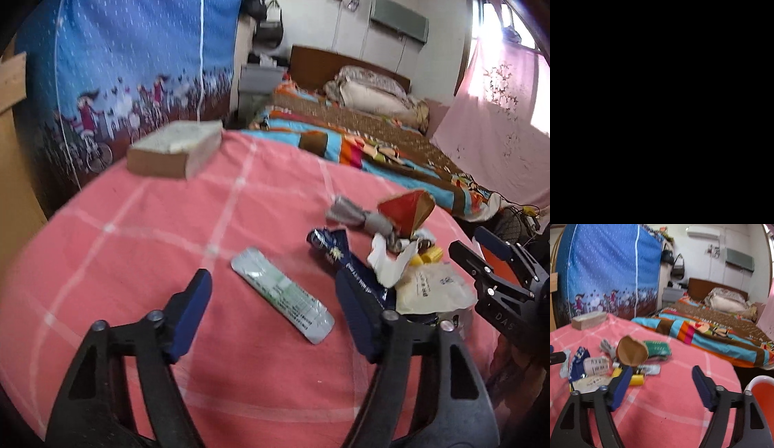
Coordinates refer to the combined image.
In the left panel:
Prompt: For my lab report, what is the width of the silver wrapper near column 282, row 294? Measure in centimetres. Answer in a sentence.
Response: I'd put it at 2.1 centimeters.

